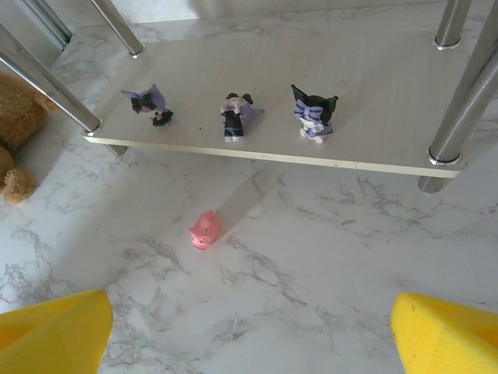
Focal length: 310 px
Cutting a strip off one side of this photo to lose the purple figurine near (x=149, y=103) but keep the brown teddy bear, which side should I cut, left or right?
right

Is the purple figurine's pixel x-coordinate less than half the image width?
yes

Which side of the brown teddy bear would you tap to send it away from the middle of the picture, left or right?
right

